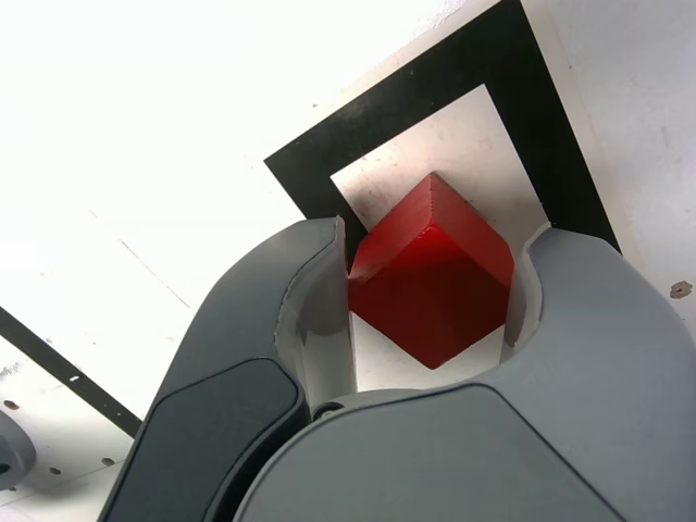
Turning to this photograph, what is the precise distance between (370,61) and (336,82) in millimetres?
13

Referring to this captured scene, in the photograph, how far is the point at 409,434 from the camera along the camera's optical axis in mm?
57

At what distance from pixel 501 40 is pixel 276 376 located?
12.0 centimetres

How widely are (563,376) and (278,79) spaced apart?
0.412 ft

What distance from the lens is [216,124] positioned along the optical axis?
0.154 metres

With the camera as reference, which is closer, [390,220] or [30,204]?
[390,220]

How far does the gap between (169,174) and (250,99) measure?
4.7 cm

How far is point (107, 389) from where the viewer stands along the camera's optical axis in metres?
0.245

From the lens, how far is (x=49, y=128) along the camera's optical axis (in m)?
0.163

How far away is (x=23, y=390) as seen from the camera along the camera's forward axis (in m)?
0.256

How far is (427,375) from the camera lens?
0.207 m

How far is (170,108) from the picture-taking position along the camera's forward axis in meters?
0.153

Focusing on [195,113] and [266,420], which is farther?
[195,113]

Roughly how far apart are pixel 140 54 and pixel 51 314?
0.147 metres

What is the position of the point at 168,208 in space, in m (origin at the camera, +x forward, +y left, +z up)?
(0.175, 0.073, 0.022)

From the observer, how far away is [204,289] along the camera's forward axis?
0.643 feet

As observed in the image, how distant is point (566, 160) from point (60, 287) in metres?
0.230

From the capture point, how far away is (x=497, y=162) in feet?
0.489

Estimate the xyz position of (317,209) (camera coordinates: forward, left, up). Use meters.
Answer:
(0.167, 0.011, 0.021)

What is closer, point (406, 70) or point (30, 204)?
point (406, 70)

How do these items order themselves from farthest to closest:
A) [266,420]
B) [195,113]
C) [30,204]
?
[30,204] → [195,113] → [266,420]

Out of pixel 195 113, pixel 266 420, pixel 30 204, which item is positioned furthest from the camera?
pixel 30 204

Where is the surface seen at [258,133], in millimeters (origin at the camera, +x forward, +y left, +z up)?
(154, 31, 47)
